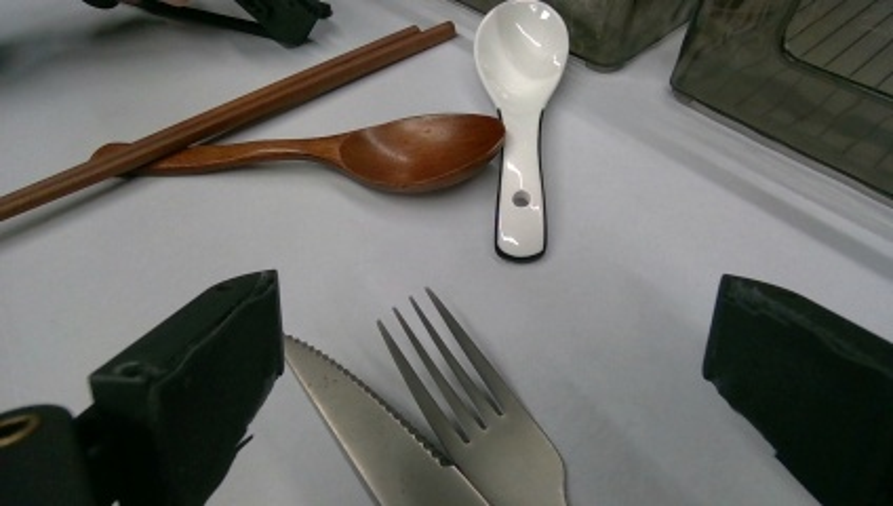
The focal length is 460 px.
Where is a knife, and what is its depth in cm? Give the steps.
Pixel: (411, 477)
Edge pixels: (350, 459), (394, 411)
Size in pixels = sqrt((394 - 350)**2 + (459 - 411)**2) = 65 px
Real size ~ 1.6 cm
Distance from the camera = focal length * real size / size in pixels = 460 * 1.6 / 65 = 11.3 cm
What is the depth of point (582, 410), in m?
0.123
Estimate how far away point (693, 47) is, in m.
0.179
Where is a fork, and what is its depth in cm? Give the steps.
Pixel: (498, 445)
Edge pixels: (439, 437), (506, 385)
Size in pixels = sqrt((506 - 439)**2 + (437 - 385)**2) = 85 px
Real size ~ 2.3 cm
Distance from the camera = focal length * real size / size in pixels = 460 * 2.3 / 85 = 12.4 cm
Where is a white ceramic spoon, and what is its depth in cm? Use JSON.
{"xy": [523, 43], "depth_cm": 20.9}
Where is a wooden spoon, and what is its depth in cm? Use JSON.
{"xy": [413, 154], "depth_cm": 17.2}
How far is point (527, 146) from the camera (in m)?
0.173
